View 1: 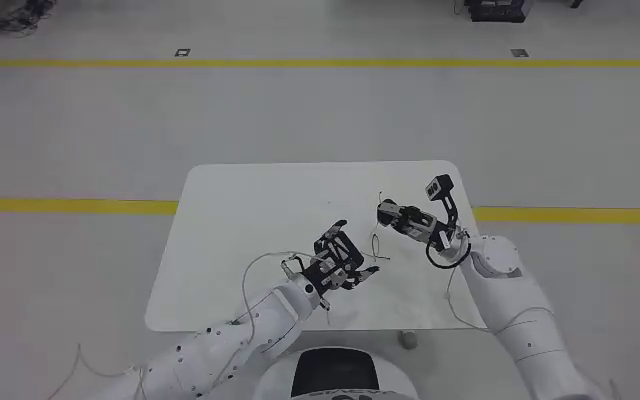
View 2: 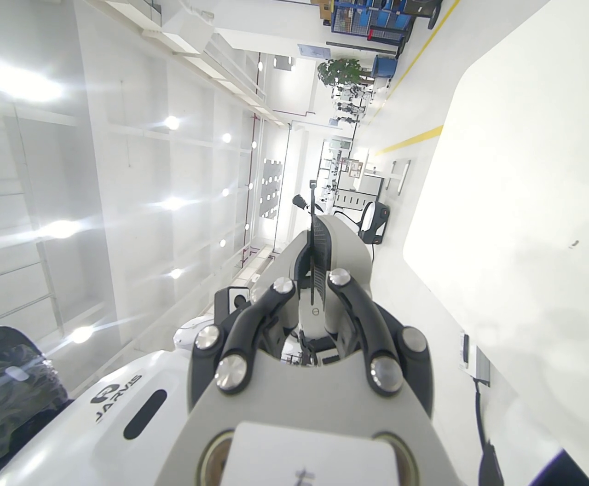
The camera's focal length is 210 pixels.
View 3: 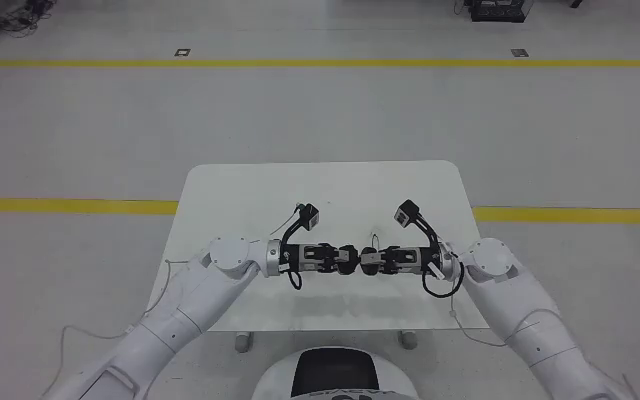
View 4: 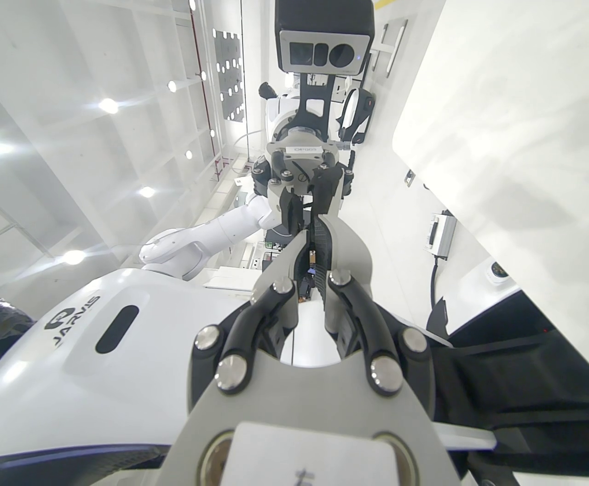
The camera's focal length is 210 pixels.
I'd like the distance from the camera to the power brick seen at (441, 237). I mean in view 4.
Approximately 1.19 m
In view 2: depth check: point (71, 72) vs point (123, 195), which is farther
Point (123, 195)
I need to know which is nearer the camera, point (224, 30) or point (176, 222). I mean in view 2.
Point (224, 30)
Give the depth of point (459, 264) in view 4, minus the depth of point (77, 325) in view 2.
-2.63 m
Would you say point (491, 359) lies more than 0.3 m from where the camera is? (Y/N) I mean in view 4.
Y
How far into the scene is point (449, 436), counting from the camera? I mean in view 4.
Approximately 0.41 m
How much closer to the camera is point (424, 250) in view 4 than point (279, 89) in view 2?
5.56 m
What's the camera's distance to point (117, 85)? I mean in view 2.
Approximately 3.72 m
